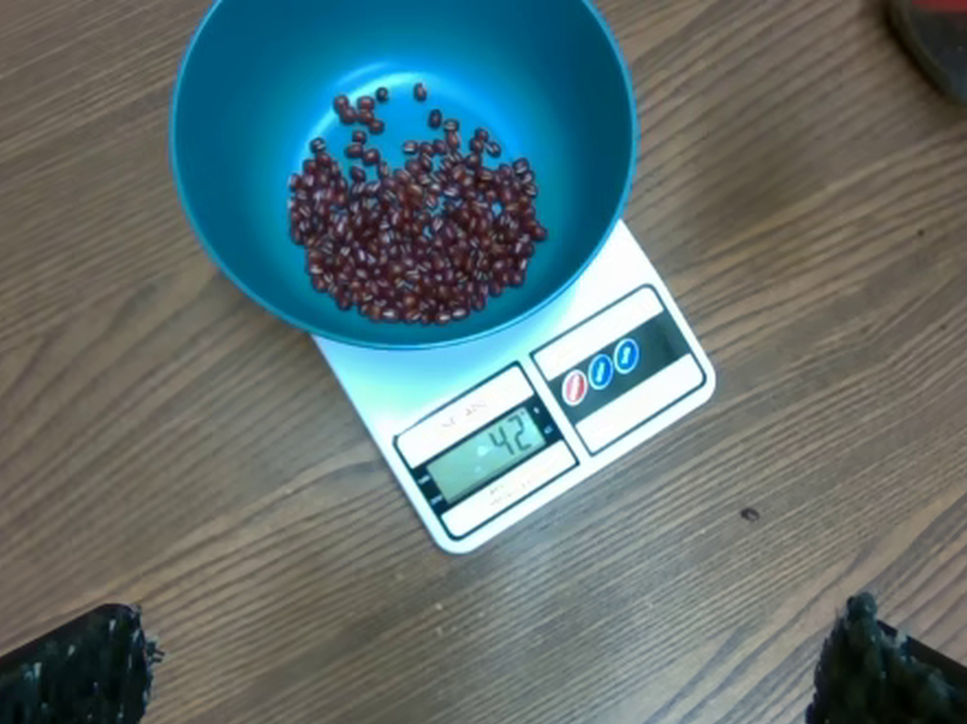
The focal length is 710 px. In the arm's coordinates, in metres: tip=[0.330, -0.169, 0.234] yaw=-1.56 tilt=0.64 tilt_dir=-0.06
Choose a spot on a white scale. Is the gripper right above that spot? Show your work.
White scale: pixel (504, 414)
Spot straight below the gripper: (464, 562)
Gap right in the image ≈ 0.017 m
Gap up in the image ≈ 0.067 m
Image right, in the arm's axes = (cos(yaw), sin(yaw)) = (cos(-1.56), sin(-1.56)) = (0.011, -1.000)
Image up, in the arm's axes = (-sin(yaw), cos(yaw)) = (1.000, 0.011)
Move = gap right * image right + gap up * image up = 0.017 * (0.011, -1.000) + 0.067 * (1.000, 0.011) = (0.067, -0.016) m
Target = tip + move = (0.330, -0.169) + (0.067, -0.016) = (0.397, -0.185) m
Distance to move = sqrt(0.067^2 + (-0.016)^2) = 0.069 m
Lined up (within 0.02 m)? 0.069 >= 0.02, so no
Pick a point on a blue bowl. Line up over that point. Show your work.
Blue bowl: pixel (519, 66)
Spot straight below the gripper: (464, 562)
Gap right in the image ≈ 0.020 m
Gap up in the image ≈ 0.213 m
Image right, in the arm's axes = (cos(yaw), sin(yaw)) = (cos(-1.56), sin(-1.56)) = (0.011, -1.000)
Image up, in the arm's axes = (-sin(yaw), cos(yaw)) = (1.000, 0.011)
Move = gap right * image right + gap up * image up = 0.020 * (0.011, -1.000) + 0.213 * (1.000, 0.011) = (0.213, -0.018) m
Target = tip + move = (0.330, -0.169) + (0.213, -0.018) = (0.543, -0.187) m
Distance to move = sqrt(0.213^2 + (-0.018)^2) = 0.214 m
Lined up to begin with (within 0.02 m)? 0.214 >= 0.02, so no
